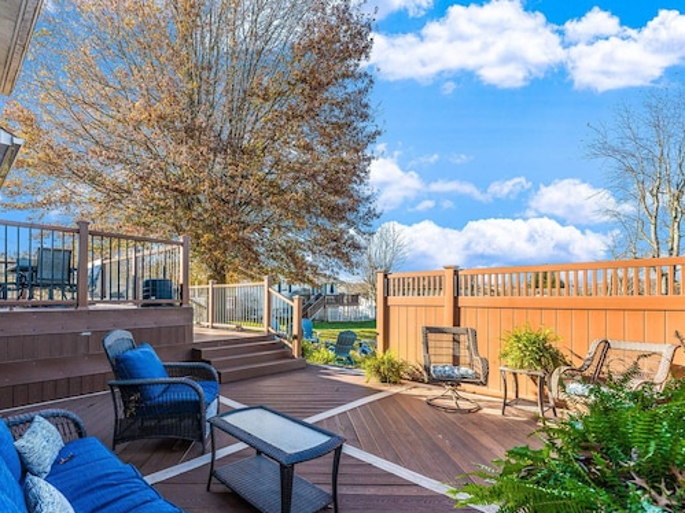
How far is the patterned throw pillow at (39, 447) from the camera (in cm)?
185.6
